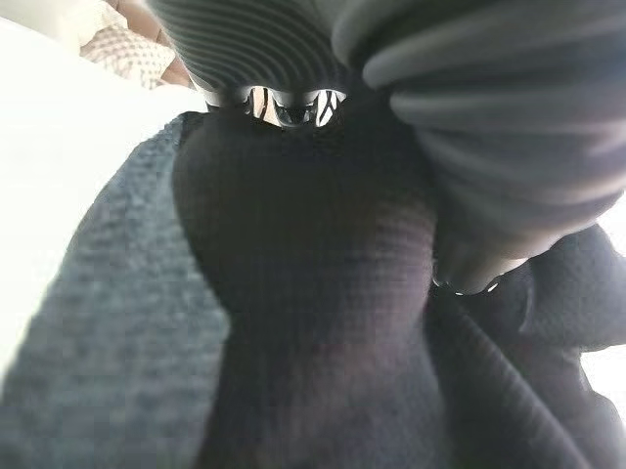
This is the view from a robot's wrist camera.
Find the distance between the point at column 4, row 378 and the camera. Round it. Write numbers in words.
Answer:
Four centimetres.
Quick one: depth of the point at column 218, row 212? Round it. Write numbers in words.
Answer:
Six centimetres.
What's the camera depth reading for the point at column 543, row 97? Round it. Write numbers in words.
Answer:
Four centimetres.
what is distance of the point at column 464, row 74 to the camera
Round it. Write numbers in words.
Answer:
Five centimetres.
